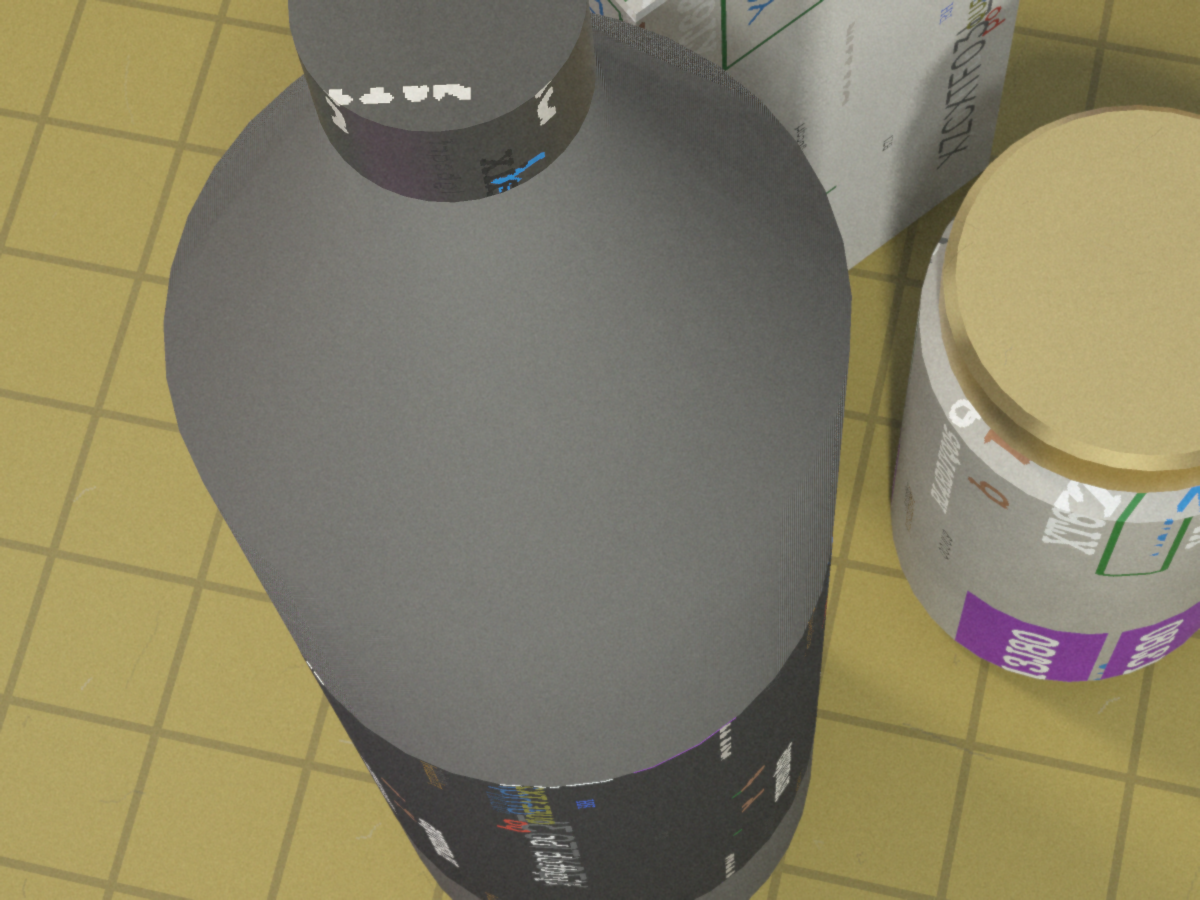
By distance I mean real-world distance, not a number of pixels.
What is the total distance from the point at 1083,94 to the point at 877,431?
0.095 meters

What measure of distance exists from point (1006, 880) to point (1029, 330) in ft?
0.477

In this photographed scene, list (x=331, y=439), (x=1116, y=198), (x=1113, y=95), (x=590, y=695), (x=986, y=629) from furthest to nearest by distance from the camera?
1. (x=1113, y=95)
2. (x=986, y=629)
3. (x=1116, y=198)
4. (x=590, y=695)
5. (x=331, y=439)

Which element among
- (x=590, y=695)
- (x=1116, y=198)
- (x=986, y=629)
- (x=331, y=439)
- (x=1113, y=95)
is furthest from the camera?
(x=1113, y=95)

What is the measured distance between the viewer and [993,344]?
0.444 m

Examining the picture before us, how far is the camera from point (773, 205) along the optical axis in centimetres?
32.1

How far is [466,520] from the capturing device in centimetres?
30.9

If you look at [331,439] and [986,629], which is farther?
[986,629]

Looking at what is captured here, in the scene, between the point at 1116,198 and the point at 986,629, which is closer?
the point at 1116,198

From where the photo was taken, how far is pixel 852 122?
0.520 metres

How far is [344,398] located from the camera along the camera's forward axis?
0.302m

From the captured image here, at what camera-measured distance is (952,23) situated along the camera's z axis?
0.513m

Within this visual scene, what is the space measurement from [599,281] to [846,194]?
26.6 cm

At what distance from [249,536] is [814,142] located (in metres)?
0.217

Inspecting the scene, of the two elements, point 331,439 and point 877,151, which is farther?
point 877,151

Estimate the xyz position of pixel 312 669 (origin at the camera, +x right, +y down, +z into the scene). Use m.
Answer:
(-0.044, 0.033, 0.403)

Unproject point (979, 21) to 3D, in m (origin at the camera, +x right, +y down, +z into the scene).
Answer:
(0.075, -0.084, 0.521)

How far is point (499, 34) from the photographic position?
0.262 meters

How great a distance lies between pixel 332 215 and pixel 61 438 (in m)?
0.312

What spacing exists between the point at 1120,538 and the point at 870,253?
0.476 ft

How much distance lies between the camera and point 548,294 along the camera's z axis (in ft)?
0.946

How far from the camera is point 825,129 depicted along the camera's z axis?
20.20 inches

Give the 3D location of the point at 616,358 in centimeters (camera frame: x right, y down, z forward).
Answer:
(0.2, -1.0, 29.8)
